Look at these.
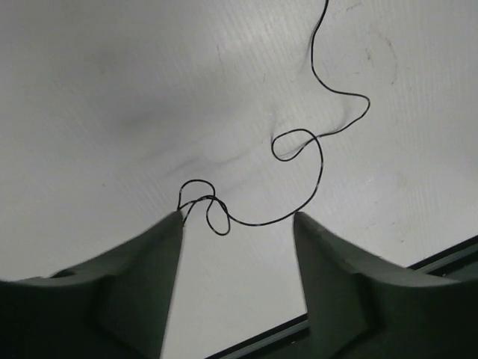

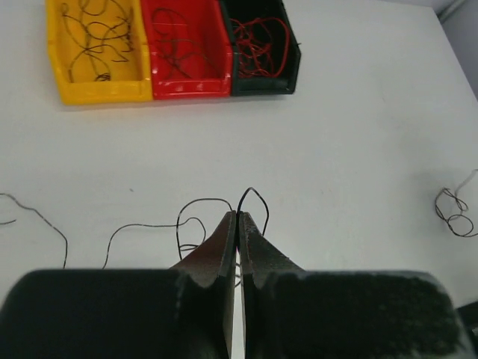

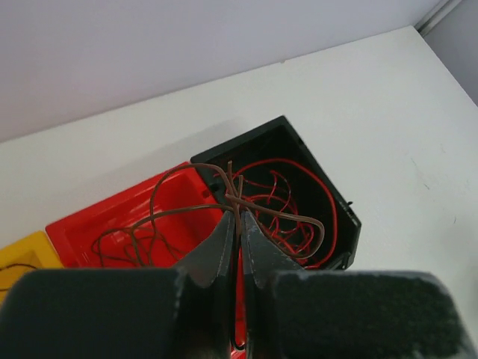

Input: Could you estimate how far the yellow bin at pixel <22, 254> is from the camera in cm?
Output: About 19.5 centimetres.
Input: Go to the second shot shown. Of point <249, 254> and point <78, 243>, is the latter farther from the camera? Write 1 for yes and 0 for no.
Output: 1
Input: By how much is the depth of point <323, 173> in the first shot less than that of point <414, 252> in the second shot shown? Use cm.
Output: 26.1 centimetres.
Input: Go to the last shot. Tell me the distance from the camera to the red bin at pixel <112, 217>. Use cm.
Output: About 23.8 centimetres.
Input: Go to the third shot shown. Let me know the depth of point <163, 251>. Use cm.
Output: About 29.1 centimetres.
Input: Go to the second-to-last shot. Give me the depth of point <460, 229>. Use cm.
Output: About 55.5 centimetres.
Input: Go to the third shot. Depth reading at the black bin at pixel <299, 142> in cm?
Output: About 30.9 centimetres.
